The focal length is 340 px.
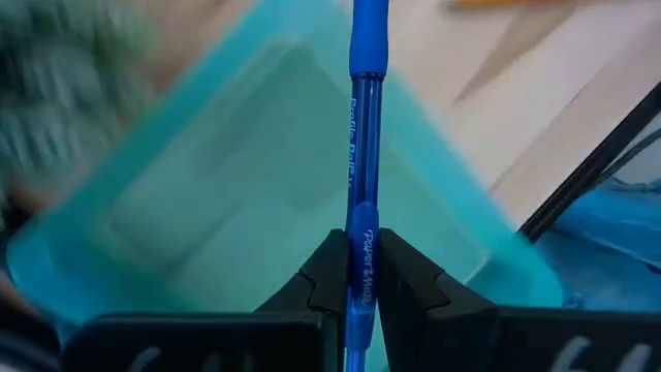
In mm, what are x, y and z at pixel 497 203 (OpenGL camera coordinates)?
(134, -11, -271)

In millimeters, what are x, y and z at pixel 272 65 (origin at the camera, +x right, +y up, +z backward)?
(-38, 77, -208)

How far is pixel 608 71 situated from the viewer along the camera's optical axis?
0.261 metres

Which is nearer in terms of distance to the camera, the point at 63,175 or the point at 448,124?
the point at 63,175

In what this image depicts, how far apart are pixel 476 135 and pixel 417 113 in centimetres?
5.2

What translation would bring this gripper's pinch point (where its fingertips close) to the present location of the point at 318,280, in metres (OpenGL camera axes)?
(-0.013, 0.000, 0.039)

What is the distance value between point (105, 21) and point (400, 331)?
217 mm

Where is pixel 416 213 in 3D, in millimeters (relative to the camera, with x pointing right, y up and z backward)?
(64, -19, -256)

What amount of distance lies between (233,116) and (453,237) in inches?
7.47

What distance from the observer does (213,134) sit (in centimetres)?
21.0

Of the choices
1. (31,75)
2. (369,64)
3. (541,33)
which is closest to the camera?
(369,64)

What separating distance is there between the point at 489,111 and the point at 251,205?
18.6 cm

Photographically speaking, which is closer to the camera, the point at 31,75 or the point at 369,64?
the point at 369,64

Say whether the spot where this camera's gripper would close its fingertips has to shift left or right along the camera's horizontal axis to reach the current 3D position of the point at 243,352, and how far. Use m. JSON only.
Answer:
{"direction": "left", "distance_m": 0.020}

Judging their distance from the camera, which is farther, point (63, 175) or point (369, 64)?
point (63, 175)

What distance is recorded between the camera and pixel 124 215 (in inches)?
8.26

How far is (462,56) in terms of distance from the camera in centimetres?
23.3

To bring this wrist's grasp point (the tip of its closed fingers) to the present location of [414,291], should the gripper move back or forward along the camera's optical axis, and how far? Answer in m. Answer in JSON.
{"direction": "back", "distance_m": 0.042}

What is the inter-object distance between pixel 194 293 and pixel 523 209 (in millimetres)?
265

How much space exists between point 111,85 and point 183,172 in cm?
6.3

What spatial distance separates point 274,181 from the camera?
225 millimetres

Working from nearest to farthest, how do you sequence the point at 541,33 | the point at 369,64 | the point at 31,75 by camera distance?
the point at 369,64 < the point at 31,75 < the point at 541,33

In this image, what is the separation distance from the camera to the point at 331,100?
0.724 feet

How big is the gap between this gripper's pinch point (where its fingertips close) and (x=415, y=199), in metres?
0.153

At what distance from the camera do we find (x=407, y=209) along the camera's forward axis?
0.253m

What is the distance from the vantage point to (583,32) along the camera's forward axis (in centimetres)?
24.8

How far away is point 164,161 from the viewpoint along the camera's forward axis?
0.208 m
